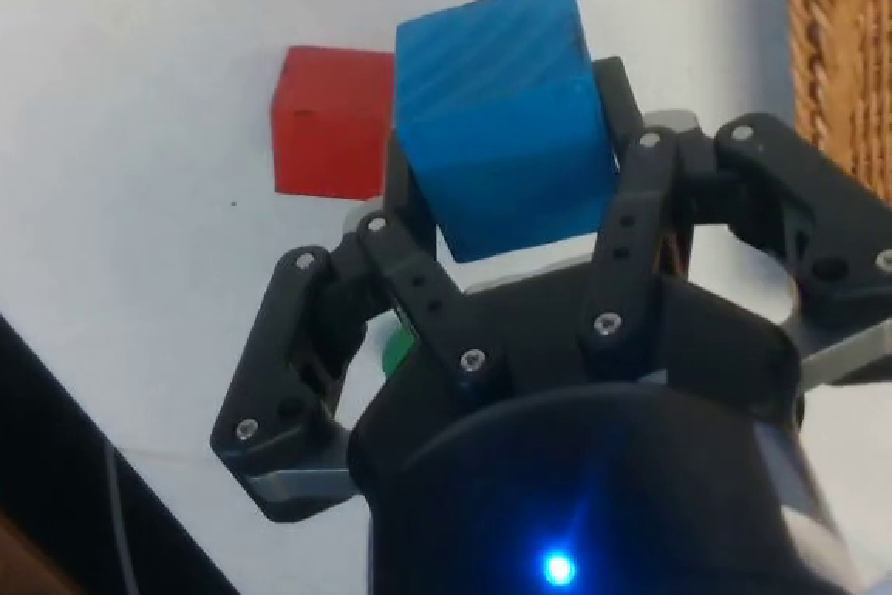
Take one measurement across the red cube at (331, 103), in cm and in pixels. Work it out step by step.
Actual size: about 6.7 cm
Opposite edges: (325, 196), (336, 48)
Size in the image = sqrt((336 - 325)^2 + (196 - 48)^2) = 148 px
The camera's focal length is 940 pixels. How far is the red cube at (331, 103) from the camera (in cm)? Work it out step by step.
Distance from the camera = focal length * actual size / size in the image = 940 * 6.7 / 148 = 42.6 cm
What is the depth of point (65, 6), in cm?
42.8
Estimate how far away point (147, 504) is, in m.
0.739
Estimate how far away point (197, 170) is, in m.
0.489
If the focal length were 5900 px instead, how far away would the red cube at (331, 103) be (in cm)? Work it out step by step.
Distance from the camera = focal length * actual size / size in the image = 5900 * 6.7 / 148 = 267.1 cm
